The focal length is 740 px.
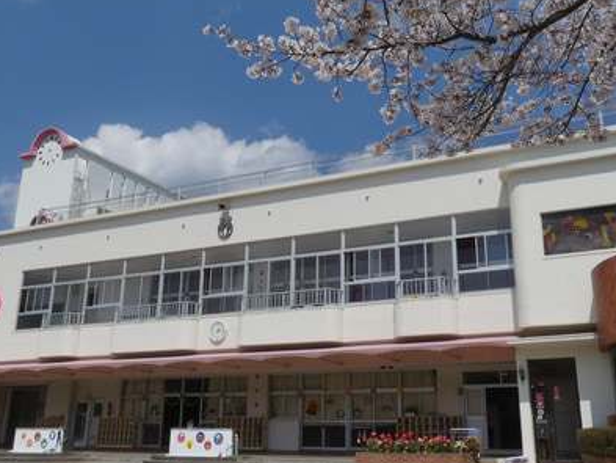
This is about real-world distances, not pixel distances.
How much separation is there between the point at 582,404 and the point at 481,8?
1120 cm

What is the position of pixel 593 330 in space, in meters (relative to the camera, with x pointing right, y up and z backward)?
(5.73, -1.97, -14.74)

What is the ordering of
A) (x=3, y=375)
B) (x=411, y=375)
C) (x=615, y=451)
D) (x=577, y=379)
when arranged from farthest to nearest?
(x=3, y=375)
(x=411, y=375)
(x=577, y=379)
(x=615, y=451)

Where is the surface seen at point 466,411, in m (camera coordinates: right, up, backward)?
(3.86, -4.37, -18.07)

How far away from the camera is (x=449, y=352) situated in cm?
1655

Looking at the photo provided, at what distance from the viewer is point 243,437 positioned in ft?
68.4

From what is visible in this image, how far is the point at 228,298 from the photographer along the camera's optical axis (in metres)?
21.2

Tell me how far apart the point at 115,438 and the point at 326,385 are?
24.1 feet

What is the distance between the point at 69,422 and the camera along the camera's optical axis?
23.8m

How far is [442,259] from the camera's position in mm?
18086

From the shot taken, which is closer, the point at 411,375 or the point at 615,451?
the point at 615,451

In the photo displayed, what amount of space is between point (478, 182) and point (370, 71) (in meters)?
11.6

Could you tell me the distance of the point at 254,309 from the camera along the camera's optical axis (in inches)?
787

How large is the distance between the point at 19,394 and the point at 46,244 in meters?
5.62

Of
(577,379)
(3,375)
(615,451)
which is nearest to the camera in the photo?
(615,451)

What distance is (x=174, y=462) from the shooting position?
704 inches

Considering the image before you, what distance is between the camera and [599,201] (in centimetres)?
1505

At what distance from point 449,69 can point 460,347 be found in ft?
35.7

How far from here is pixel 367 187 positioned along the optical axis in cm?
1893

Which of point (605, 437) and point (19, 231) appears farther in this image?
point (19, 231)

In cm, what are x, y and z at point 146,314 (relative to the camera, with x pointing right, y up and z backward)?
(-495, -253, -2298)

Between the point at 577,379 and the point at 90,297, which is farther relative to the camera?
the point at 90,297

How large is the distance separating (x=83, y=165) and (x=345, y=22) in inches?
958
